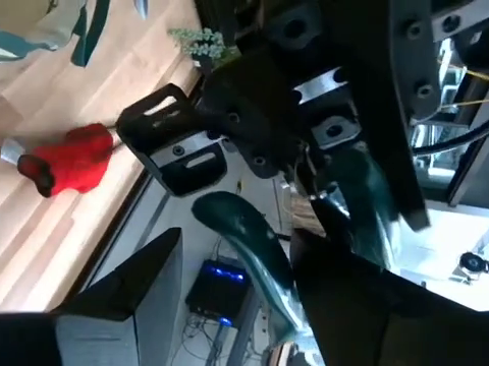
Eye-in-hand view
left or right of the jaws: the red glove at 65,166 My answer: left.
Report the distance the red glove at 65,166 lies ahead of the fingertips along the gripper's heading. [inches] 11.4in ahead.
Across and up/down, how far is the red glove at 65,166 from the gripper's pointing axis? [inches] Move the gripper 7.5in left and 2.6in down.
